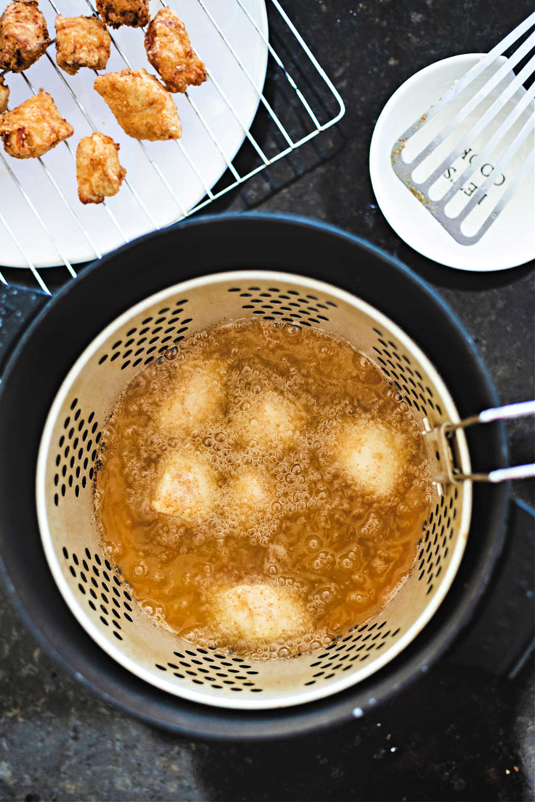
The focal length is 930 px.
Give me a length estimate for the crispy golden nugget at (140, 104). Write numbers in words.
five centimetres

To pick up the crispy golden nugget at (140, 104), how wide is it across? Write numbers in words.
three centimetres

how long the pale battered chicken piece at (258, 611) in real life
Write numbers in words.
five centimetres

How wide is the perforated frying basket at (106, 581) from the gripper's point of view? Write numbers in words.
twenty centimetres

